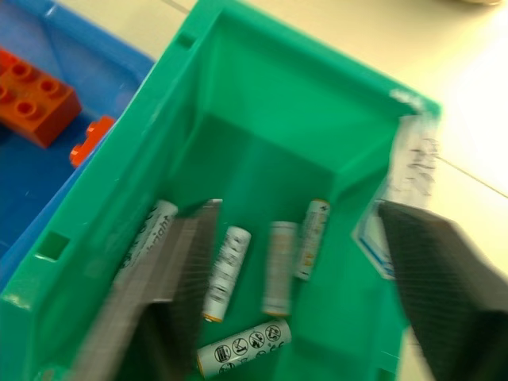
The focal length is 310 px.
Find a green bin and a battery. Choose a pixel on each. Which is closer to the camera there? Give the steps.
Green bin: pixel (233, 105), depth ~ 19.0 cm
Battery: pixel (219, 357), depth ~ 16.1 cm
Compare the depths: 16.1 < 19.0
Closer: battery
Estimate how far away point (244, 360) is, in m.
0.163
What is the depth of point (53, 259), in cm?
8.7
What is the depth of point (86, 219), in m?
0.093
